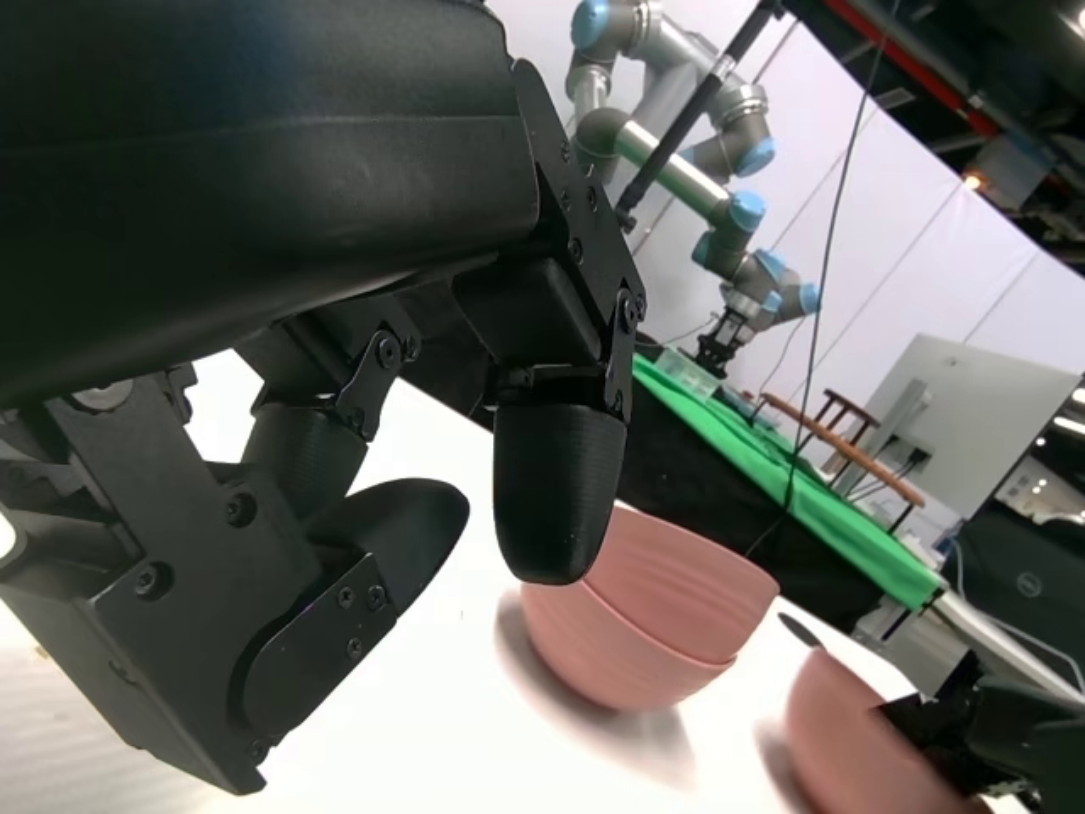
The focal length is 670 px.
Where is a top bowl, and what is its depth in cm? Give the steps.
Location: (699, 597)
Edge pixels: (653, 637), (702, 538)
Span in the image = √((702 - 653)² + (637 - 538)²) = 110 px
Physical span ≈ 4.9 cm
Distance = focal length · physical span / span in the image = 670 · 4.9 / 110 = 29.8 cm
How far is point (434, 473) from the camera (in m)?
0.474
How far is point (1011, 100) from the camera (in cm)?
294.6
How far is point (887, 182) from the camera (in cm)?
211.5
